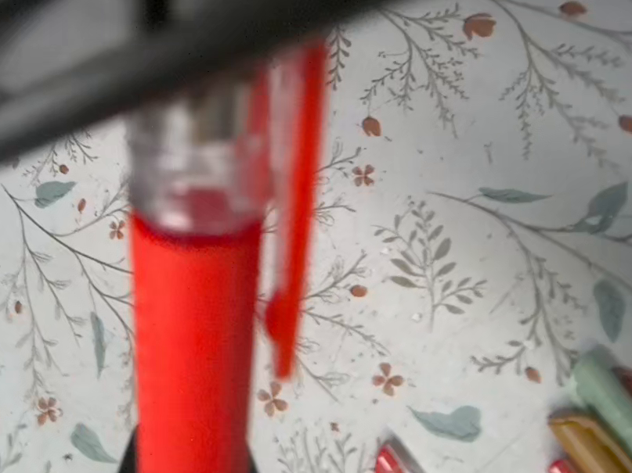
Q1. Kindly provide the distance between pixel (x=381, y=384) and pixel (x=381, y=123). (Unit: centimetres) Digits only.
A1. 12.1

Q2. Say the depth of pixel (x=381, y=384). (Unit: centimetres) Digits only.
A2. 26.4

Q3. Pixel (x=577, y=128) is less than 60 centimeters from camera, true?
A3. yes

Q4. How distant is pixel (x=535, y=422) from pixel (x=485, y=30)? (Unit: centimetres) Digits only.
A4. 17.5

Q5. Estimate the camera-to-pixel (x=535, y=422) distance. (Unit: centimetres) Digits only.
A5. 25.2

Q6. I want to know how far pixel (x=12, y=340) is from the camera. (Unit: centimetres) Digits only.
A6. 30.2

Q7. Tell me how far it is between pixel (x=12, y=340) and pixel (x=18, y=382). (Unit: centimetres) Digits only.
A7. 2.4

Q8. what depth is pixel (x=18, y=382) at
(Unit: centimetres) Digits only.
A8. 29.5

